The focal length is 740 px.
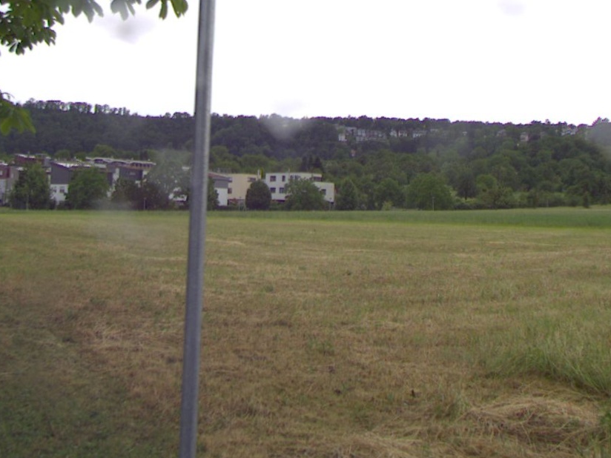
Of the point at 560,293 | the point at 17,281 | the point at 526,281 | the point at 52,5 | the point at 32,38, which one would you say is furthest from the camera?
the point at 526,281

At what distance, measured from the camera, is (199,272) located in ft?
37.6

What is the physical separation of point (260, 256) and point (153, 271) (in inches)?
188

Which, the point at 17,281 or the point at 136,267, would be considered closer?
the point at 17,281

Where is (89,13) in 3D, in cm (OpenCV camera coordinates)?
(-116, -111, 378)

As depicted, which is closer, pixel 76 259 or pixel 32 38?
pixel 32 38

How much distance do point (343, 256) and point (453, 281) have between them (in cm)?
500

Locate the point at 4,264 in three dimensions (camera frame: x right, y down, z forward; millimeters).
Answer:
(-5016, 593, 11839)

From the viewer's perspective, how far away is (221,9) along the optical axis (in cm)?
255

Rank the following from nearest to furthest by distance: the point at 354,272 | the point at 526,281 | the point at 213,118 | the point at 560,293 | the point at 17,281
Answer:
the point at 213,118 → the point at 17,281 → the point at 560,293 → the point at 526,281 → the point at 354,272

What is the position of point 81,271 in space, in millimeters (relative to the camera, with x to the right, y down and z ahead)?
(-3393, 627, 10873)

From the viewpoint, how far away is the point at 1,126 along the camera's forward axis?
17.9ft

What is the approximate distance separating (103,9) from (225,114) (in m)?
1.78

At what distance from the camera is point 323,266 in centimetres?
1353

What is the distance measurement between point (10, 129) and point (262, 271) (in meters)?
6.88

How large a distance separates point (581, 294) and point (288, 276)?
13.0 feet

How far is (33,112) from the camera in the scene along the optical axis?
5.35 metres

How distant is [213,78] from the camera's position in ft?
8.27

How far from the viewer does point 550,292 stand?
33.7 feet

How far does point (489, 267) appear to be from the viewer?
44.9ft

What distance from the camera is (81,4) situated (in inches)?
144

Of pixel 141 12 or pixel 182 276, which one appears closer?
pixel 141 12

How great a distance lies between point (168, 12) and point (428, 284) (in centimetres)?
727
